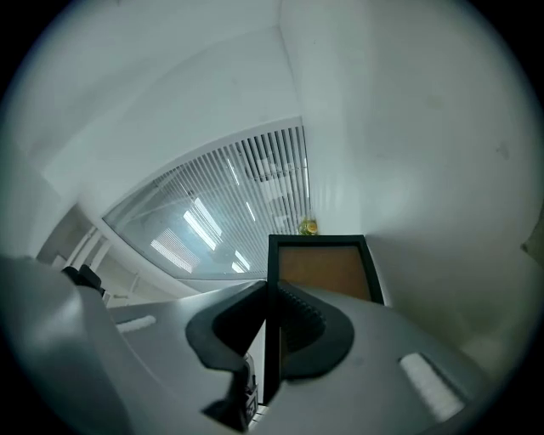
What's the 3D distance point <222, 127> to point <208, 121>?
[1] 53 mm
[2] 91 mm
-> [1] 53 mm
Could you estimate how far point <239, 239> is from the camera?
[1] 792 mm
[2] 419 mm
-> [1] 792 mm
For this image, determine the depth of point <208, 121>.
[1] 515 mm
[2] 350 mm
[3] 238 mm
-> [2] 350 mm
What distance is point <254, 131> from the camera at?
[1] 383 mm
[2] 602 mm
-> [1] 383 mm
Could you tell me how far apart point <307, 149> and point <254, 131> really are?
[1] 111 mm
[2] 65 mm
[3] 188 mm
-> [3] 188 mm
How much distance lies between point <225, 107> and point <239, 239>, point to point?
[1] 682 mm
[2] 1061 mm
-> [1] 682 mm
How far back from the lens is point <225, 107>?
[1] 325 mm
[2] 579 mm
-> [1] 325 mm
